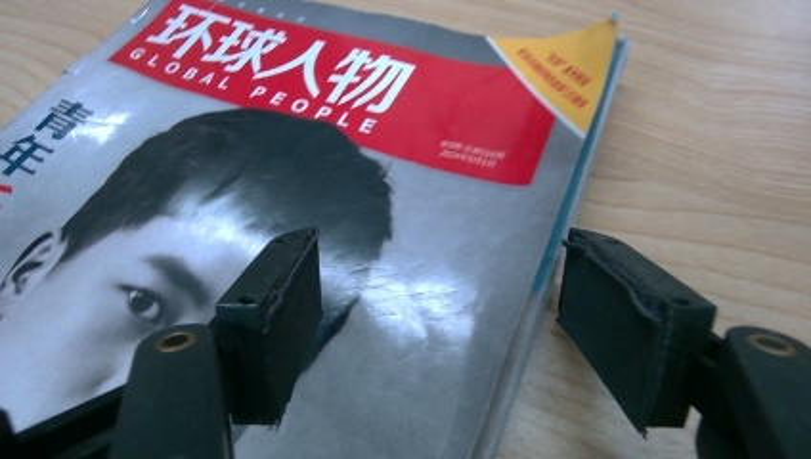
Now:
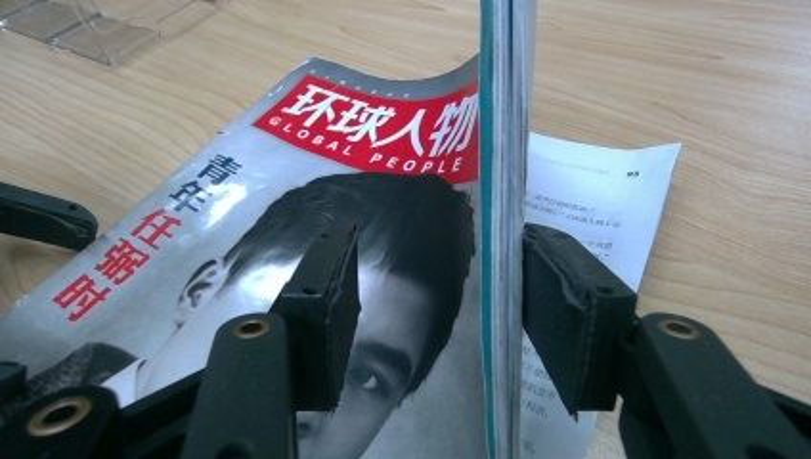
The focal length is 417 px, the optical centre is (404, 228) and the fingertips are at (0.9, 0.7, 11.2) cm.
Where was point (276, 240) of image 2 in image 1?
[128, 199]
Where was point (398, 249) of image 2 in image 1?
[282, 204]
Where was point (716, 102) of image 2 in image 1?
out of view
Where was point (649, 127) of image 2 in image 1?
[593, 20]
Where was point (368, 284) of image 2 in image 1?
[238, 248]
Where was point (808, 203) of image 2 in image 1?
[781, 95]
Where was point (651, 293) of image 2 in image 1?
[589, 223]
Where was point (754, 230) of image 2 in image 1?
[716, 133]
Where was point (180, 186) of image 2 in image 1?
[12, 143]
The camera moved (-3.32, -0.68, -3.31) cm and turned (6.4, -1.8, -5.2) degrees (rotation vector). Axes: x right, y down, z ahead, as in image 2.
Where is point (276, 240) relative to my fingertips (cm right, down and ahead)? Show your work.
Same point in image 1: (128, 199)
Lens distortion: small
Corrected for the turn = (128, 199) rotated by (-6.4, 1.8, 5.2) degrees = (149, 222)
Shift in x = 149 - 276 = -127 px
Pixels from centre = 149 - 404 = -255 px
Depth = (focal length * move right - pixels from centre * move ahead) / shift = (417 * (-3.32) - (-255) * (-3.31)) / (-127) = (-1384.44 - 844.05) / (-127) = -2228.49 / (-127) = 17.5 cm
Right of the camera = (x - centre x) * depth / focal length = (276 - 404) * 17.5 / 417 = -5.4 cm
Down from the camera = (y - centre y) * depth / focal length = (240 - 228) * 17.5 / 417 = 0.5 cm
Offset = (right, down, depth) - fingertips = (-5.4, 0.5, 17.5) - (0.9, 0.7, 11.2) = (-6.3, -0.2, 6.3) cm
Is that point where the fingertips would close? no
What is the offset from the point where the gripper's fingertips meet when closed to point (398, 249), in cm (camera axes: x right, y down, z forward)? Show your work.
Same point in image 1: (282, 204)
Lens distortion: small
Corrected for the turn = (282, 204) rotated by (-6.4, 1.8, 5.2) degrees = (297, 240)
Shift in x = 297 - 398 = -101 px
Pixels from centre = 297 - 404 = -107 px
Depth = (focal length * move right - pixels from centre * move ahead) / shift = (417 * (-3.32) - (-107) * (-3.31)) / (-101) = (-1384.44 - 354.17) / (-101) = -1738.61 / (-101) = 17.2 cm
Right of the camera = (x - centre x) * depth / focal length = (398 - 404) * 17.2 / 417 = -0.2 cm
Down from the camera = (y - centre y) * depth / focal length = (249 - 228) * 17.2 / 417 = 0.9 cm
Offset = (right, down, depth) - fingertips = (-0.2, 0.9, 17.2) - (0.9, 0.7, 11.2) = (-1.1, 0.2, 6.0) cm
Is that point where the fingertips would close? no
